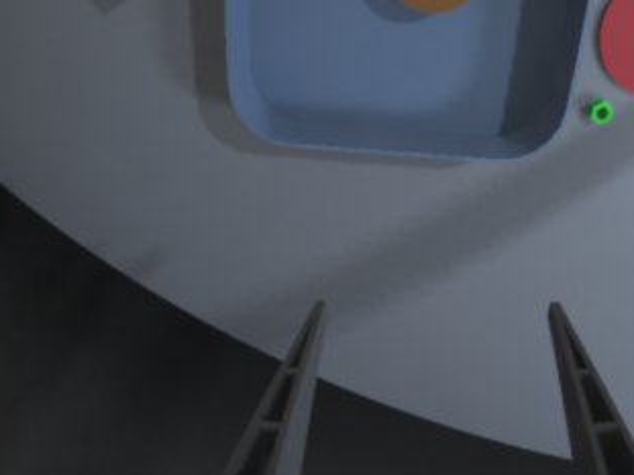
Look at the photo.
Along the camera's viewing axis, the nut at column 602, row 117 is 28.3 cm out.
The surface at column 447, row 406 lies at roughly 52.9 cm from the camera.
The z-distance from the camera to the tray at column 341, row 11 is 28.1 cm.
From the viewpoint of this photo, the surface at column 314, row 19 is 28.8 cm away.
Comparing the surface at column 510, row 272 and the surface at column 80, row 31, the smaller distance from the camera belongs to the surface at column 80, row 31.
The nut at column 602, row 117 and the tray at column 341, row 11 sit about 20.4 cm from each other.
The camera is separated from the surface at column 586, row 86 by 27.7 cm.
The surface at column 429, row 255 sits 39.2 cm from the camera.
